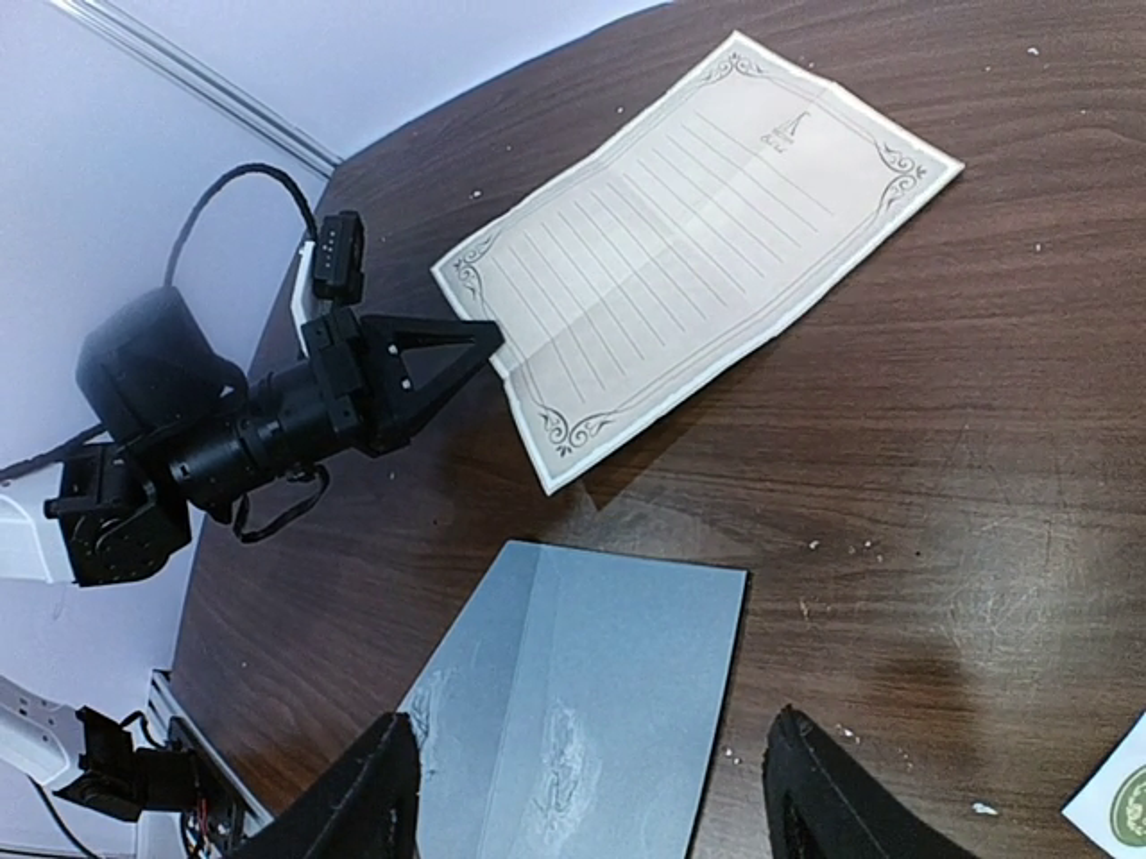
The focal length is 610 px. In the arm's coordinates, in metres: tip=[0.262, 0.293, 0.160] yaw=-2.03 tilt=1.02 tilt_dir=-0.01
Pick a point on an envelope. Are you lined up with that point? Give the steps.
Envelope: pixel (573, 698)
Going straight down, the gripper lands at: (822, 710)
Gap right in the image ≈ -0.113 m
Gap up in the image ≈ 0.012 m
Image right, in the arm's axes = (cos(yaw), sin(yaw)) = (cos(-2.03), sin(-2.03)) = (-0.443, -0.896)
Image up, in the arm's axes = (-sin(yaw), cos(yaw)) = (0.896, -0.443)
Move = gap right × image right + gap up × image up = -0.113 × (-0.443, -0.896) + 0.012 × (0.896, -0.443) = (0.061, 0.096) m
Target = tip + move = (0.262, 0.293) + (0.061, 0.096) = (0.323, 0.389) m
Distance to move = √(0.061² + 0.096²) = 0.114 m
Lined up (within 0.02 m)? 0.114 ≥ 0.02, so no
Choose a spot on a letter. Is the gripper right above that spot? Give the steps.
Letter: pixel (699, 242)
Going straight down, the gripper lands at: (822, 710)
Gap right in the image ≈ -0.024 m
Gap up in the image ≈ 0.233 m
Image right, in the arm's axes = (cos(yaw), sin(yaw)) = (cos(-2.03), sin(-2.03)) = (-0.443, -0.896)
Image up, in the arm's axes = (-sin(yaw), cos(yaw)) = (0.896, -0.443)
Move = gap right × image right + gap up × image up = -0.024 × (-0.443, -0.896) + 0.233 × (0.896, -0.443) = (0.219, -0.082) m
Target = tip + move = (0.262, 0.293) + (0.219, -0.082) = (0.481, 0.211) m
Distance to move = √(0.219² + (-0.082)²) = 0.234 m
Lined up (within 0.02 m)? 0.234 ≥ 0.02, so no
